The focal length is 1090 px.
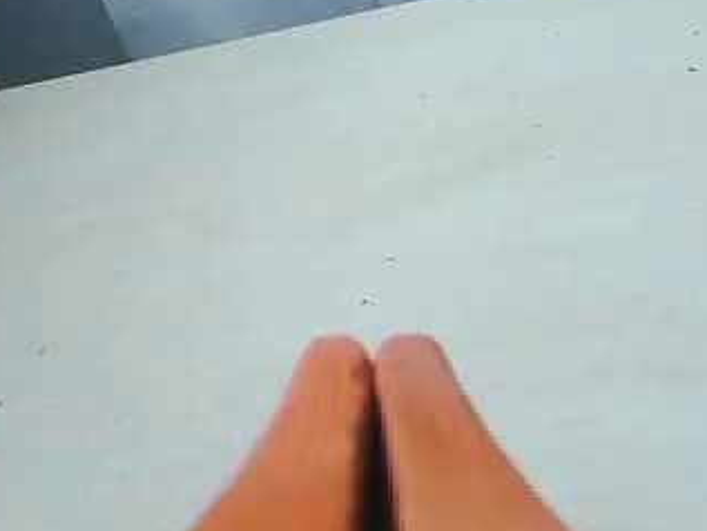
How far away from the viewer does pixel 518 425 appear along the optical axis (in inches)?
14.68

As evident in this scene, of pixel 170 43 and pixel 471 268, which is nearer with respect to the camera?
pixel 471 268

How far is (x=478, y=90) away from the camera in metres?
0.56

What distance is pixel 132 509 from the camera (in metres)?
0.39

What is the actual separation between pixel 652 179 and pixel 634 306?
0.08 meters

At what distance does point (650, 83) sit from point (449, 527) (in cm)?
47.0

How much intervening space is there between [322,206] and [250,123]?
0.11 metres

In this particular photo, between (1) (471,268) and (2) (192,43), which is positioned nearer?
(1) (471,268)

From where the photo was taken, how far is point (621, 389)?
1.222ft

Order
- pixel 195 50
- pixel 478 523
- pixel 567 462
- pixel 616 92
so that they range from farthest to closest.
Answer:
1. pixel 195 50
2. pixel 616 92
3. pixel 567 462
4. pixel 478 523

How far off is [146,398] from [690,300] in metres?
0.21

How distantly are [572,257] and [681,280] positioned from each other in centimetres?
4.4

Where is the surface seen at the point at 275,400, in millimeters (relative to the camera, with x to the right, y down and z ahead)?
(-29, 49, 415)

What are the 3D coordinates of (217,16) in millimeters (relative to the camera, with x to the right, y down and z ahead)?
(-94, -171, 745)

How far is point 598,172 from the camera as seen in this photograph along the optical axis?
0.47 m

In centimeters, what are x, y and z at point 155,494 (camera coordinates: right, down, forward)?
(-6.9, 7.8, 39.5)

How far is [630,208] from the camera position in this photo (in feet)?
1.47

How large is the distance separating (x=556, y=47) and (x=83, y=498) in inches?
13.01

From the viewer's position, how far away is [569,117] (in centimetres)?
51.6

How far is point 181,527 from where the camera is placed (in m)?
0.38

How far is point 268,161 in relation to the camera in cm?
56.1

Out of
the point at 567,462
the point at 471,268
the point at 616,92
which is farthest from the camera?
the point at 616,92

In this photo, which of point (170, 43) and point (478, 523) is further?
point (170, 43)
